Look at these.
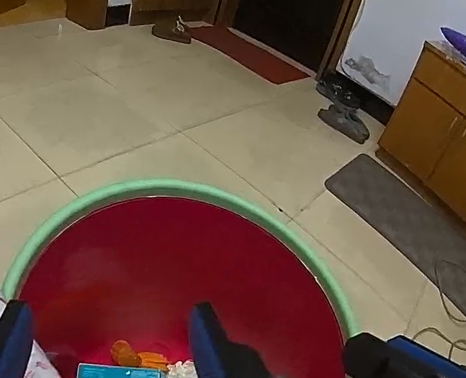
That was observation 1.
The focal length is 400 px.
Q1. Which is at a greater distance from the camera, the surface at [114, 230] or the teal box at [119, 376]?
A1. teal box at [119, 376]

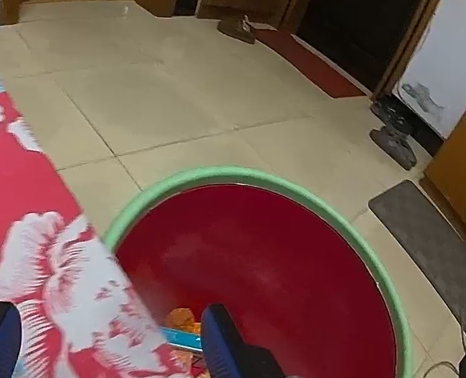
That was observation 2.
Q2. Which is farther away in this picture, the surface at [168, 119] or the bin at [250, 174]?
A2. surface at [168, 119]

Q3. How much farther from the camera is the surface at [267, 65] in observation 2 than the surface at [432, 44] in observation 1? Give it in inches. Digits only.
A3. 23.6

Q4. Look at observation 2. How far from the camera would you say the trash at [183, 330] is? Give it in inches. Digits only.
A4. 17.0

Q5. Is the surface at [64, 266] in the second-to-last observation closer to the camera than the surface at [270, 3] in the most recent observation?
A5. Yes

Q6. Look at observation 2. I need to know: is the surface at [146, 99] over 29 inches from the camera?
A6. Yes

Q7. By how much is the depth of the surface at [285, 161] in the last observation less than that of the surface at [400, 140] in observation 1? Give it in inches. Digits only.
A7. 10.9

